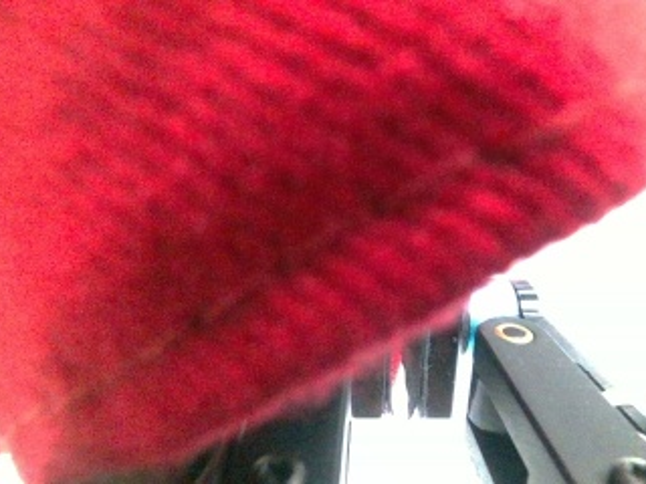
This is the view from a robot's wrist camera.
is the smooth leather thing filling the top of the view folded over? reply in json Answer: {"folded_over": null, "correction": "it isn't smooth leather, it looks like ribbed knit fabric"}
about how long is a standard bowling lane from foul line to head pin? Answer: 60 feet, about 18 m
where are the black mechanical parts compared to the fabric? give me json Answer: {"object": "black mechanical parts", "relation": "below", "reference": "red fabric"}
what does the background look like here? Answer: it's a bright, washed-out white with no clear detail.
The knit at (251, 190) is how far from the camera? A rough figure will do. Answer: 8 cm.
